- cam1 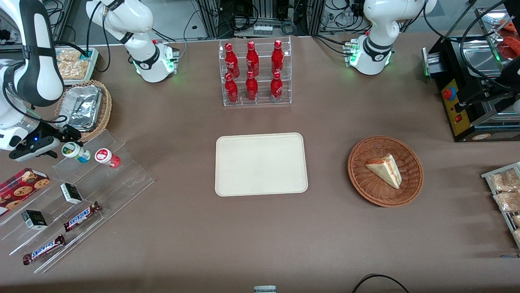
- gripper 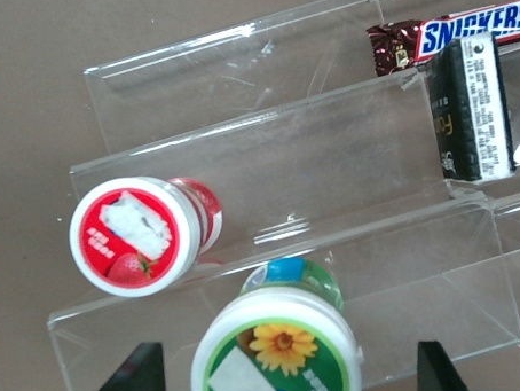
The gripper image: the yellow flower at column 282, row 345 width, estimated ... 18 mm
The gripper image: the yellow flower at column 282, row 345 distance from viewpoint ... 137 mm
